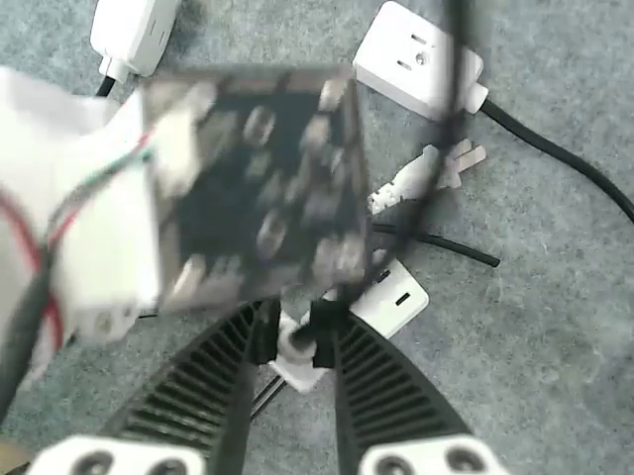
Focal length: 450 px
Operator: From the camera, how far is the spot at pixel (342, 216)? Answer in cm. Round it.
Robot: 8 centimetres
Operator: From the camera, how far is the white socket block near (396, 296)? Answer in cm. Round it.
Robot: 18 centimetres
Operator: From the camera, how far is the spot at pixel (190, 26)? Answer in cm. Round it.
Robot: 21 centimetres
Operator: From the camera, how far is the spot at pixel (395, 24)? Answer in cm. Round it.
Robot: 18 centimetres
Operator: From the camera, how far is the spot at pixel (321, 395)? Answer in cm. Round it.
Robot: 20 centimetres
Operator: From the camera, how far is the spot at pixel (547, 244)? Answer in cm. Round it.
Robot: 20 centimetres
